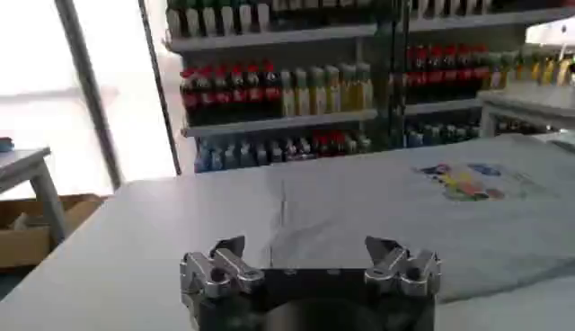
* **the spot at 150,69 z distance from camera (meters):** 1.802
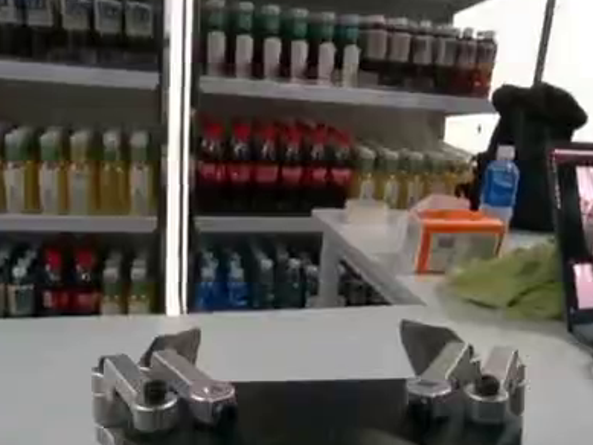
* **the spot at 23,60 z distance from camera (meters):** 1.201
